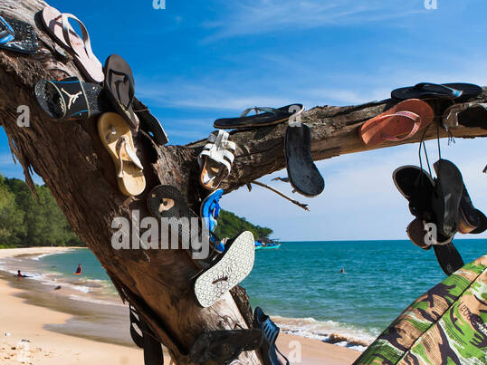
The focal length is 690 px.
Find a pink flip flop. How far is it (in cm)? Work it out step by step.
Location: (396, 122)
Edge pixels: (360, 137), (432, 110)
Apparent span = sqrt((432 - 360)^2 + (137 - 110)^2) = 77 px
Physical span: about 20.3 cm
Distance = focal length * physical span / apparent span = 690 * 20.3 / 77 = 181.9 cm
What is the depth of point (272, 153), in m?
1.887
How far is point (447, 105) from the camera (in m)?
1.832
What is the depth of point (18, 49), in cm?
185.8
